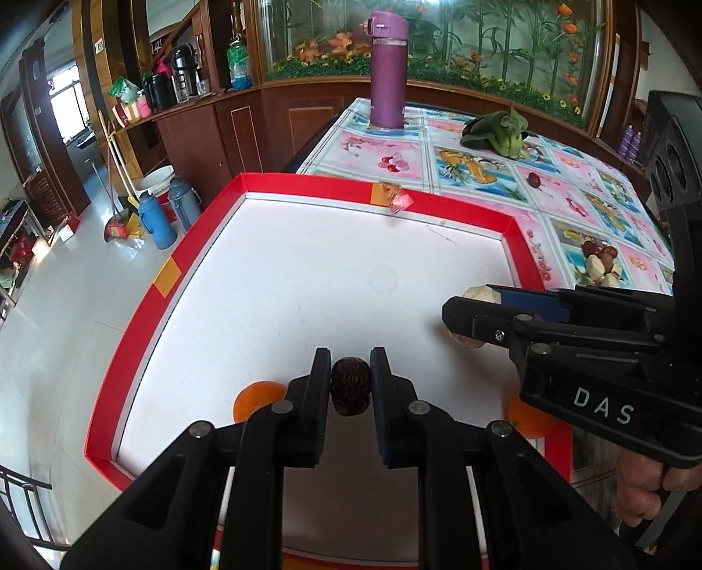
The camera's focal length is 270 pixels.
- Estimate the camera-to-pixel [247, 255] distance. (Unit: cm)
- 19.5 cm
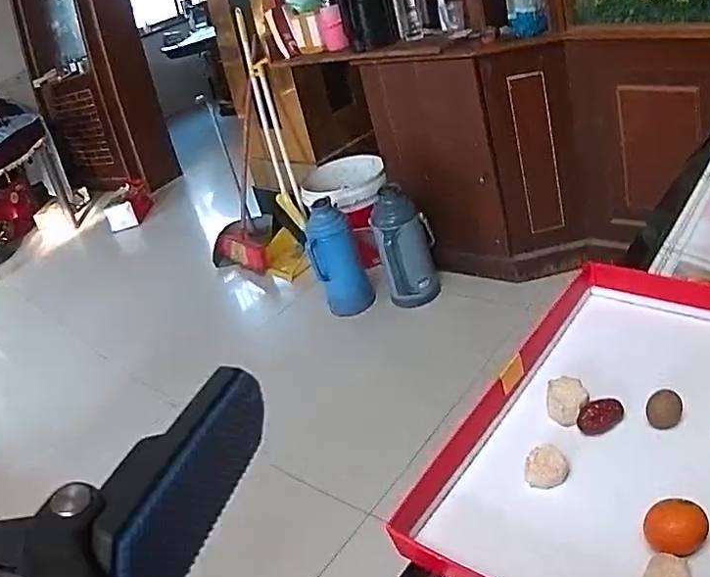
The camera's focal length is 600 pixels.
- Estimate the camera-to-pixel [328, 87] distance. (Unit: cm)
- 214.3 cm
